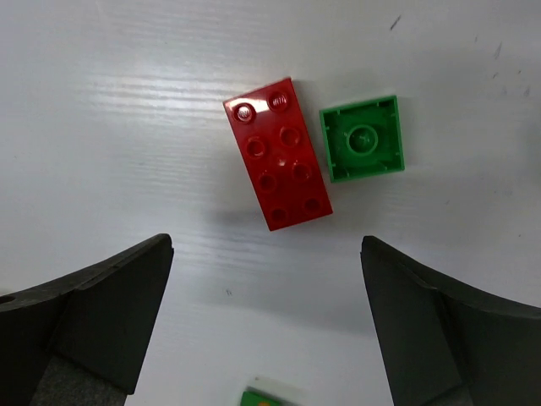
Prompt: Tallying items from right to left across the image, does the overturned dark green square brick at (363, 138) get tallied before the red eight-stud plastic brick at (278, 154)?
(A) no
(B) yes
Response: B

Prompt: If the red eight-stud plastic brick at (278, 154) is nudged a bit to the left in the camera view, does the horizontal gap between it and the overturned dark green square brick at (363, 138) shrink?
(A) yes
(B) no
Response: B

